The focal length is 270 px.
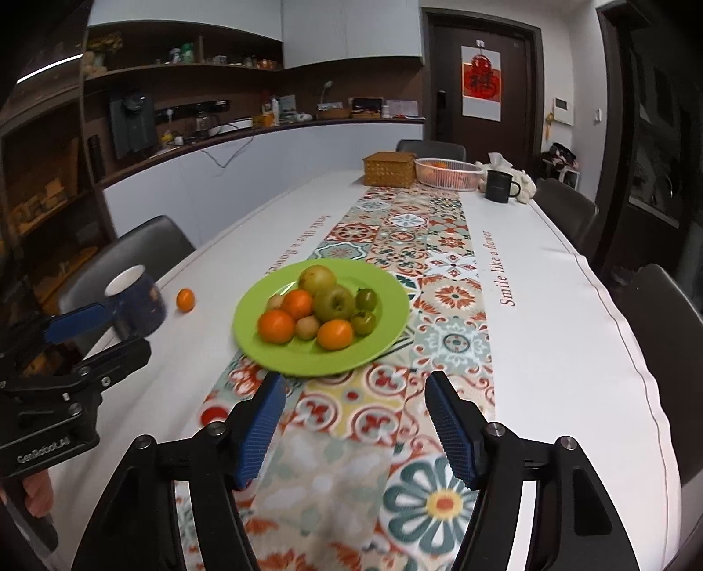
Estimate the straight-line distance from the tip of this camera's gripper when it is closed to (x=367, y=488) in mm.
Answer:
122

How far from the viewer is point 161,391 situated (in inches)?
9.81

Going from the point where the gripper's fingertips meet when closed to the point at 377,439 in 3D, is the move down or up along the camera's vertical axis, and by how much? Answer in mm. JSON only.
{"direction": "down", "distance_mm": 83}

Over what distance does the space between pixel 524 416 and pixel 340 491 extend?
18.7 cm

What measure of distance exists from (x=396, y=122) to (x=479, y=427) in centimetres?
199.0

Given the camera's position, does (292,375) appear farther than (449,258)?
No

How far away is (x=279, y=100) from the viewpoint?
1.831m

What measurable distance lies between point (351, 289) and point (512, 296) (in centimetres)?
24.5

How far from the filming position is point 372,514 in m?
0.160

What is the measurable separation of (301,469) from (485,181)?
0.978 metres

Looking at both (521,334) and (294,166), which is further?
(294,166)

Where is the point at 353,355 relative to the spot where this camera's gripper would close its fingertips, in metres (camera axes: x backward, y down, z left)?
(-0.142, 0.017, 0.004)

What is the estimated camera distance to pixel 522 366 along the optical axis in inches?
10.32

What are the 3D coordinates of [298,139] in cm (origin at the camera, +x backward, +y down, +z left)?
(-168.8, -118.3, 41.6)

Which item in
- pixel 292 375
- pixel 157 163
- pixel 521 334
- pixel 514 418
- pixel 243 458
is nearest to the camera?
pixel 243 458

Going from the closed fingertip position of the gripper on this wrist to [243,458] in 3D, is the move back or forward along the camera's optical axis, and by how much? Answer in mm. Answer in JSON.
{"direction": "back", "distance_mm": 61}

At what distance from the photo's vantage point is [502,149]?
5.881ft

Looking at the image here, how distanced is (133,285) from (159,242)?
0.280 meters

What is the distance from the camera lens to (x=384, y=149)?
5.597 ft

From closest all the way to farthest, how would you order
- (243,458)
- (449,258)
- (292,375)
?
(243,458), (292,375), (449,258)

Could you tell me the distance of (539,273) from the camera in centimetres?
41.1

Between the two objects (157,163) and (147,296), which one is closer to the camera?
(147,296)

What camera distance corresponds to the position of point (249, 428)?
79 mm

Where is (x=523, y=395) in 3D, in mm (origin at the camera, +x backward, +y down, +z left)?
(-232, 98, -175)

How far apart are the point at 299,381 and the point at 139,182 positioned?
1.018m

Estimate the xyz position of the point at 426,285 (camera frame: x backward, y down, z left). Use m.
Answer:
(-0.389, -0.025, -0.104)

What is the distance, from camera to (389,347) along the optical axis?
0.897ft
